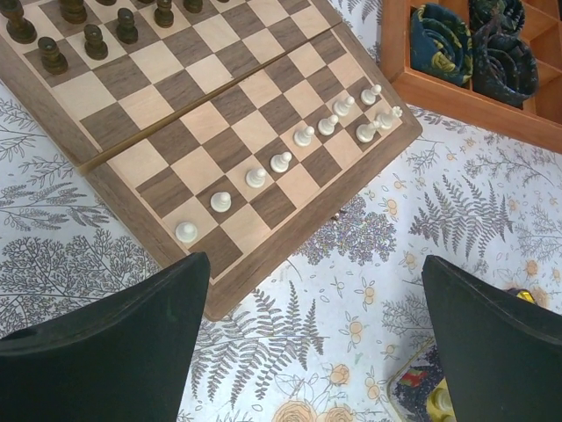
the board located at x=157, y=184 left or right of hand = Left.
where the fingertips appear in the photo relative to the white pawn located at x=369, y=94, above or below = Below.
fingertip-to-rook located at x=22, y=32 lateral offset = 21.1 centimetres left.
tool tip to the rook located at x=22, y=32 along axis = 18.6 centimetres.
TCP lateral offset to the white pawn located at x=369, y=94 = 4.8 centimetres right.
